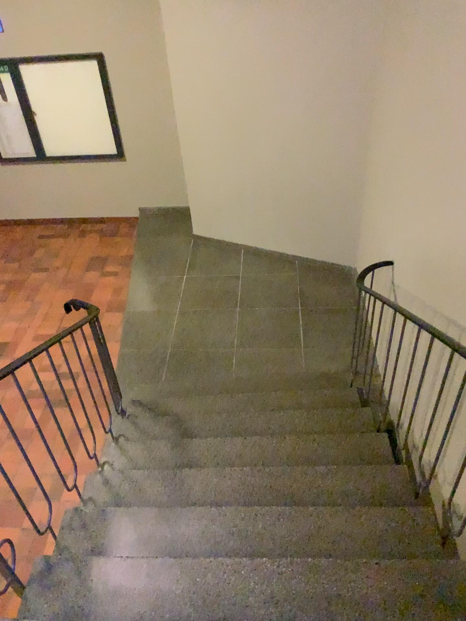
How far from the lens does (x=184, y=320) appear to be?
484 centimetres

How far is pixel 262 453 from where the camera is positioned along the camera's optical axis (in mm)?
2877

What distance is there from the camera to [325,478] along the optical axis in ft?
8.44

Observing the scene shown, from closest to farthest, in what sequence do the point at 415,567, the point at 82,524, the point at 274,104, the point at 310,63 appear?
1. the point at 415,567
2. the point at 82,524
3. the point at 310,63
4. the point at 274,104

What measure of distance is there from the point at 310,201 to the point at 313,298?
0.93 m

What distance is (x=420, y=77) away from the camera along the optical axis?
2740 mm

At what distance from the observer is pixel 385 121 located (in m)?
3.52

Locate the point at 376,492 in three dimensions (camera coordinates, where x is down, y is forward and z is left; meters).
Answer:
(0.88, 2.41, -0.68)

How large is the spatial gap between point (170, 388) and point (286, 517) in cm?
183

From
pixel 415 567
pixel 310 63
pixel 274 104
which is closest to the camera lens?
pixel 415 567

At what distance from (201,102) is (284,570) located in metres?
4.12

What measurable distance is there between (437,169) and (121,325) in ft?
10.4

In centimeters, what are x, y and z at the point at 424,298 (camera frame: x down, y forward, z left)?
(-3, 278, -104)

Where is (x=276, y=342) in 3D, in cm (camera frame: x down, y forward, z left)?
(33, 450, -39)

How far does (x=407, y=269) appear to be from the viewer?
3096 mm

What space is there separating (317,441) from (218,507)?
32.7 inches

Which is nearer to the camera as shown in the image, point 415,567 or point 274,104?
point 415,567

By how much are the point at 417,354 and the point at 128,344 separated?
2654 millimetres

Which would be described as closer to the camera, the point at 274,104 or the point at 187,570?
the point at 187,570

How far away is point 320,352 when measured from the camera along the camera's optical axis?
4.34m

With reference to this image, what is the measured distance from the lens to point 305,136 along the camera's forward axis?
4.53 metres

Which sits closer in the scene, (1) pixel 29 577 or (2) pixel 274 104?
(1) pixel 29 577

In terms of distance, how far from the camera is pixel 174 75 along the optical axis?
4793 millimetres
